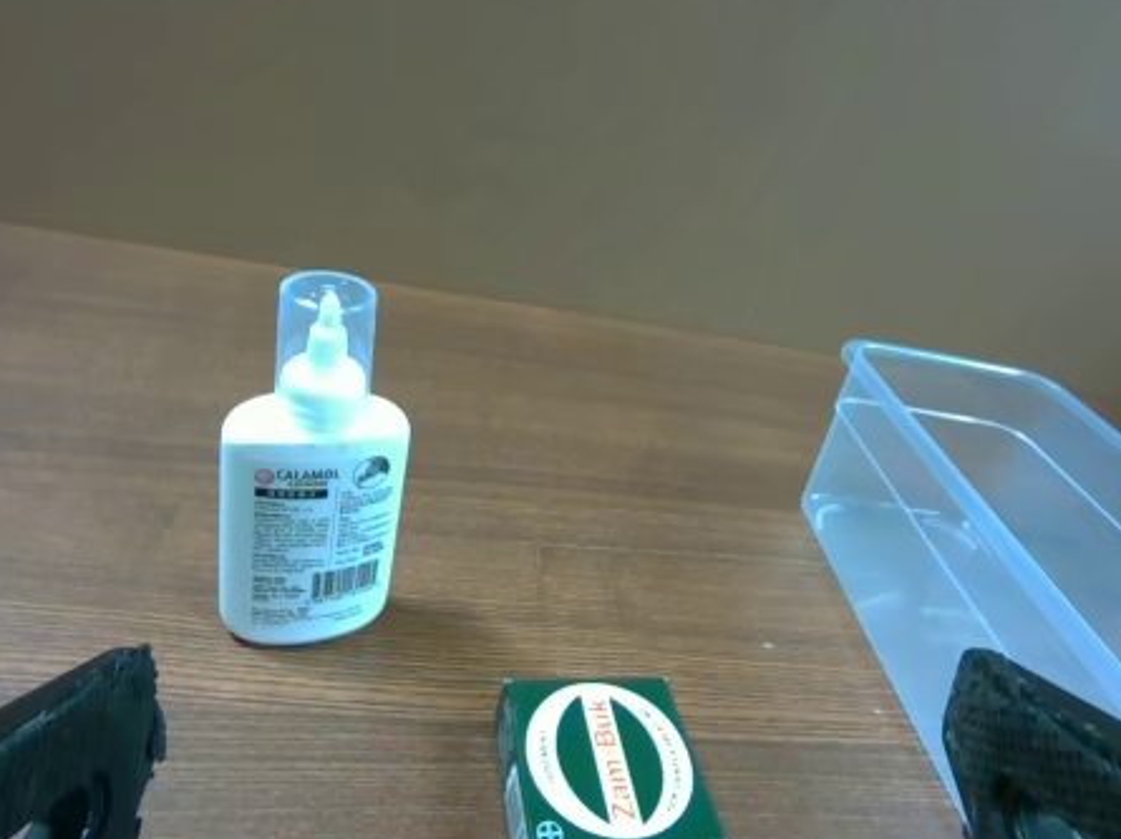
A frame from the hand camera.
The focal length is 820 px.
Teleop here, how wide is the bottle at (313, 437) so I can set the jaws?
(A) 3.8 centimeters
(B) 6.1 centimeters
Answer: B
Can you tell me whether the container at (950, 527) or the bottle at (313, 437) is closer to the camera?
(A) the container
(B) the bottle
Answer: B
